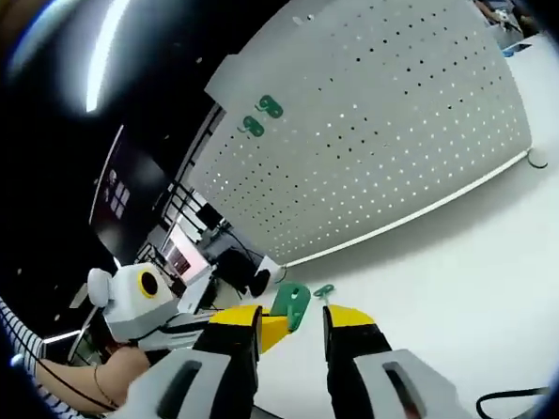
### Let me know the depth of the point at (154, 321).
0.130 m

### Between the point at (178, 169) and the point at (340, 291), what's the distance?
5.143 m

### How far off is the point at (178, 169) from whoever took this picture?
4.546 m

